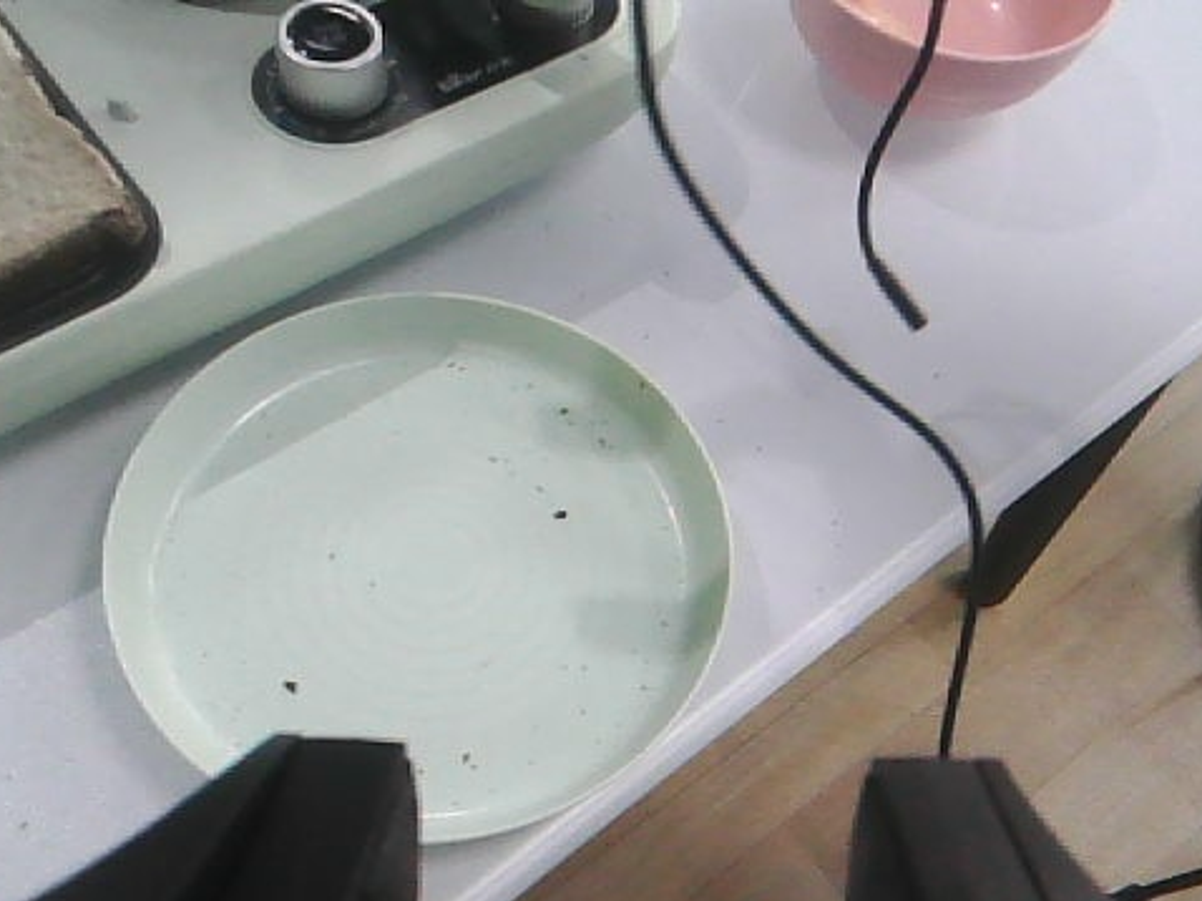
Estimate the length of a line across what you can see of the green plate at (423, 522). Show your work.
True size ≈ 18.2 cm
Edge pixels: (129, 468), (714, 647)
Size in pixels = sqrt((714 - 129)^2 + (647 - 468)^2) = 612 px
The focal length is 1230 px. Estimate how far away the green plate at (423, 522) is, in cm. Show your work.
Distance = focal length * true size / size in pixels = 1230 * 18.2 / 612 = 36.6 cm
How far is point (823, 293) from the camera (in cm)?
46.6
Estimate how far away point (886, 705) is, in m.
1.248
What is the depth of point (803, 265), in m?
0.471
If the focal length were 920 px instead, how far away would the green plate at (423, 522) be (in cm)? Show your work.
Distance = focal length * true size / size in pixels = 920 * 18.2 / 612 = 27.4 cm
